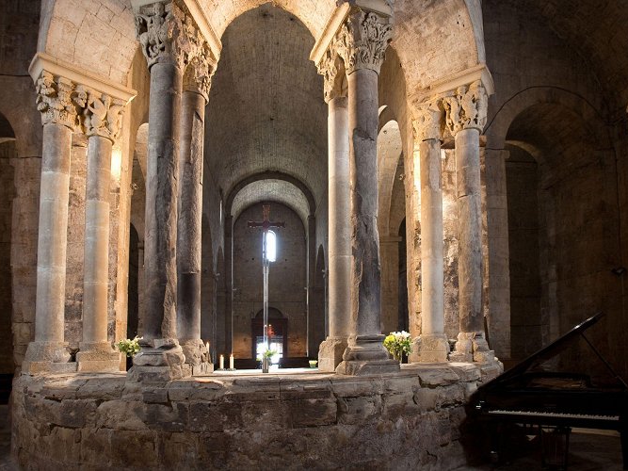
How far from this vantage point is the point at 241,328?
32.5 meters

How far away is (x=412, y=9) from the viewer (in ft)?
35.0

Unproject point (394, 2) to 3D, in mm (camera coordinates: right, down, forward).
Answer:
(1349, -3930, 10610)

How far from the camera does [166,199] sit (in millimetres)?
7909

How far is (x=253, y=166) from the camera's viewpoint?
26623 mm

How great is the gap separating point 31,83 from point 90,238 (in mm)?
4139

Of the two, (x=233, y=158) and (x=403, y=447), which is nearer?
(x=403, y=447)

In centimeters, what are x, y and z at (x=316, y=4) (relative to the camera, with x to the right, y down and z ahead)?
(4, -366, 997)

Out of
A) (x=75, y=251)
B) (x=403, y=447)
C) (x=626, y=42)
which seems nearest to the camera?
(x=403, y=447)

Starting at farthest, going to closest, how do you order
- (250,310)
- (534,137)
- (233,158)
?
(250,310), (233,158), (534,137)

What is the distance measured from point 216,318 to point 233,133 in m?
7.56

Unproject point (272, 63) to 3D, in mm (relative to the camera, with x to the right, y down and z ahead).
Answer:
(-1186, -4916, 17999)

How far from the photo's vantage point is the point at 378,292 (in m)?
8.47

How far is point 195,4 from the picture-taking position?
8.73 m

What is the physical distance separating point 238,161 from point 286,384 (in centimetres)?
1845

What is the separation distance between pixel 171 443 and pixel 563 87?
38.2 ft

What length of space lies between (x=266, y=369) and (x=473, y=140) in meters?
5.22

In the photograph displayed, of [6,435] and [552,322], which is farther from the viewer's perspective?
[552,322]

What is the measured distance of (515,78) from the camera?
13.7 metres

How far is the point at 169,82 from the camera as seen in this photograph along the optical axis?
8233mm

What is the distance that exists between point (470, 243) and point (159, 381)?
5706 millimetres

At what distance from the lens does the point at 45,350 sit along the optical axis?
9.83 m
